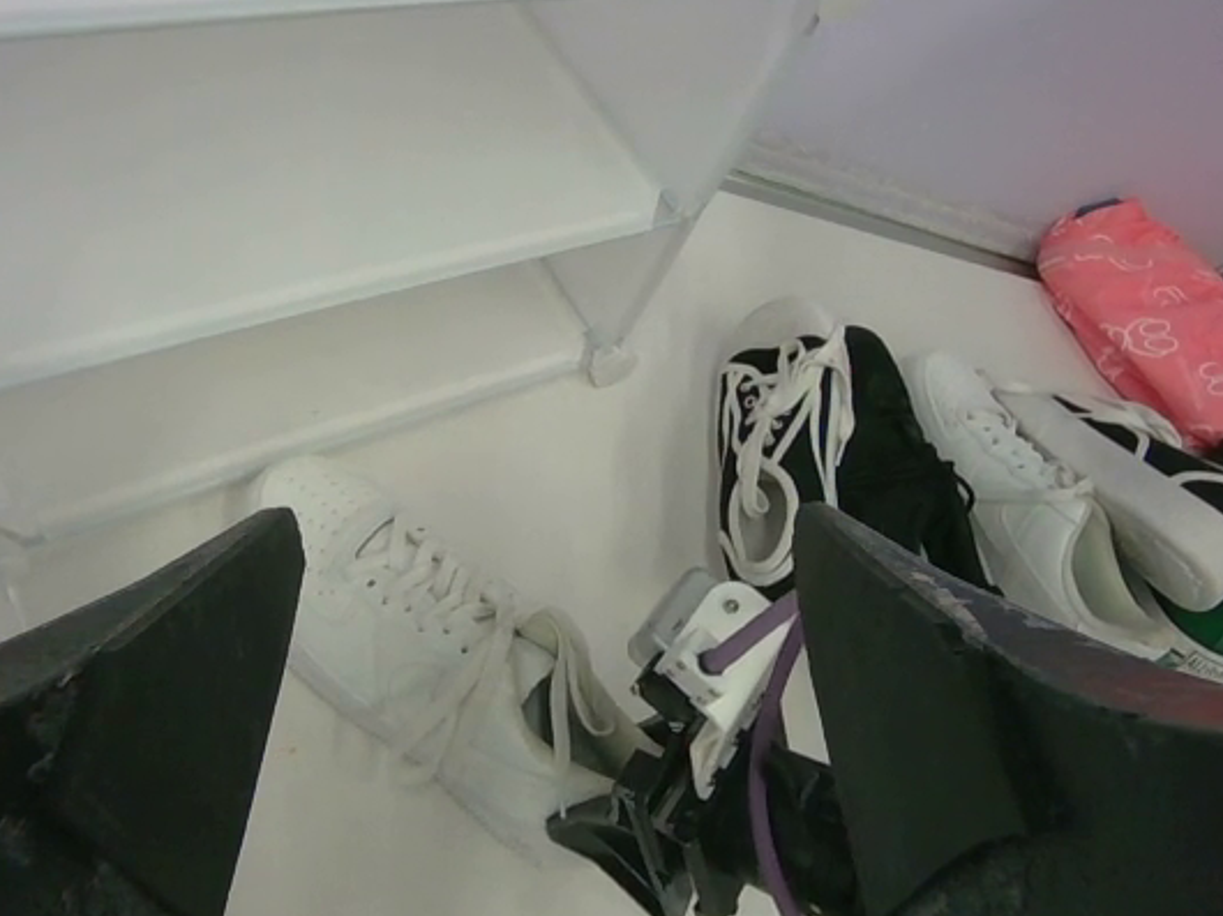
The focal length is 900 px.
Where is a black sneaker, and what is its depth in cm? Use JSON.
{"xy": [815, 423], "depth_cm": 58.5}
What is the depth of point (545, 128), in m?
0.549
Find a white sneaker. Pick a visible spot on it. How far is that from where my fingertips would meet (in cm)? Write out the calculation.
Where the fingertips would meet: at (542, 525), depth ≈ 14.9 cm
White sneaker: at (421, 651), depth ≈ 45.6 cm
Forward = object depth - fingertip depth = 45.6 - 14.9 = 30.7 cm
Right of the fingertips ≈ -6.6 cm
Down from the fingertips ≈ 10.4 cm
Straight-line distance = √(forward² + right² + down²) = √(30.7² + (-6.6)² + 10.4²) = 33.1 cm
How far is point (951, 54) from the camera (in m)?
0.744
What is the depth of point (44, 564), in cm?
47.5
